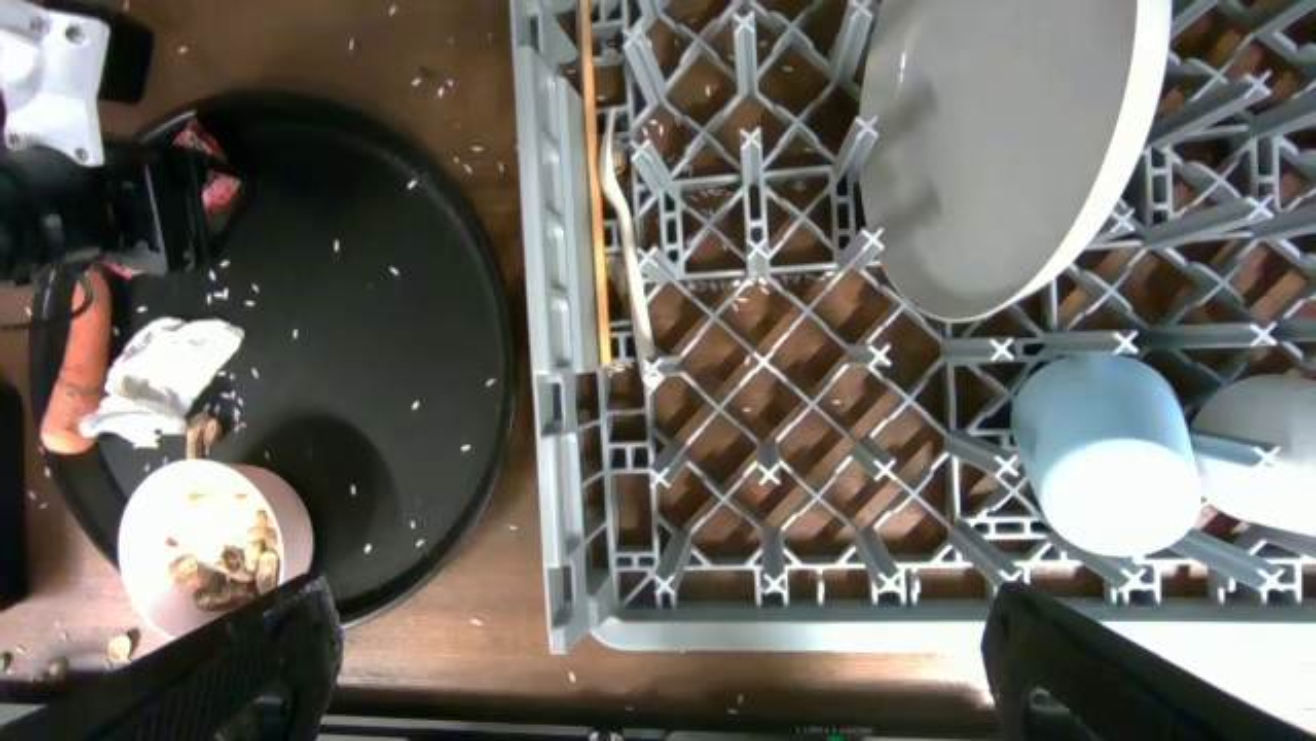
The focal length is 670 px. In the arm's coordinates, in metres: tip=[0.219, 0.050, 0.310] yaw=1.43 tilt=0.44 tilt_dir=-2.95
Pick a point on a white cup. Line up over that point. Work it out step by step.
White cup: at (1099, 425)
Where the gripper would land: (733, 418)
Error right in the picture ≈ 0.164 m
Error up in the picture ≈ 0.007 m
Picture right, in the arm's axes = (cos(yaw), sin(yaw)) = (cos(1.43), sin(1.43)) = (0.140, 0.990)
Picture up, in the arm's axes = (-sin(yaw), cos(yaw)) = (-0.990, 0.140)
Move = error right · picture right + error up · picture up = 0.164 · (0.140, 0.990) + 0.007 · (-0.990, 0.140) = (0.016, 0.163) m
New position = tip + move = (0.219, 0.050) + (0.016, 0.163) = (0.235, 0.213) m
Distance to move = √(0.016² + 0.163²) = 0.164 m
Already lined up (within 0.02 m)? 0.164 ≥ 0.02, so no
